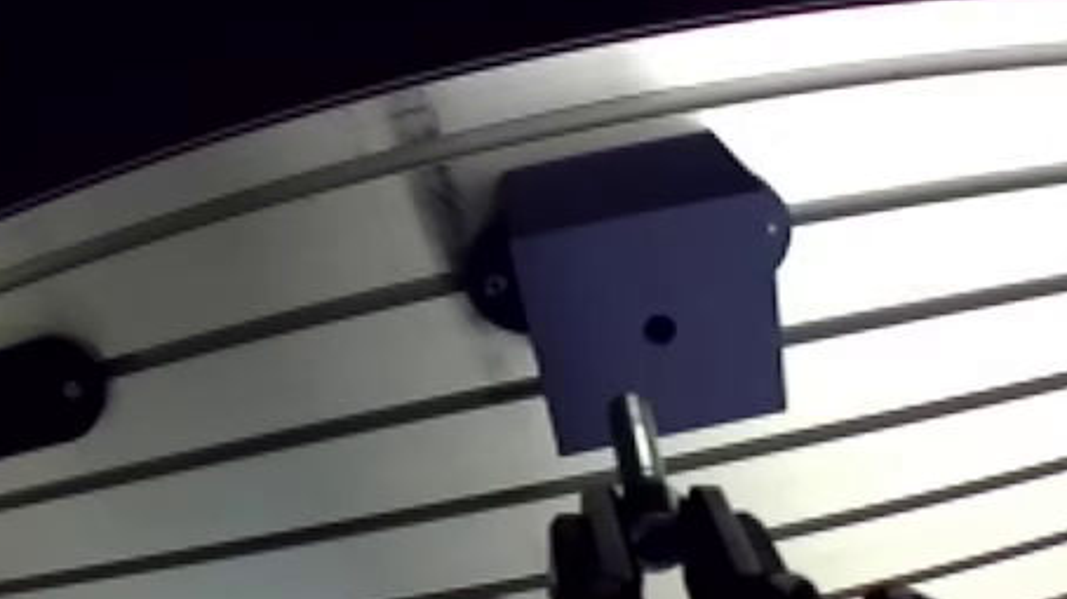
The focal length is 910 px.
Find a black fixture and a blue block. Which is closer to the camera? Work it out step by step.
Black fixture: at (10, 400), depth ≈ 33.7 cm
Blue block: at (649, 290), depth ≈ 25.3 cm
Compare the depths: 25.3 < 33.7
Closer to the camera: blue block
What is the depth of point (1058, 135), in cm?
28.8
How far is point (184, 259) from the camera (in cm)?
32.0
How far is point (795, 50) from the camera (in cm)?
27.9
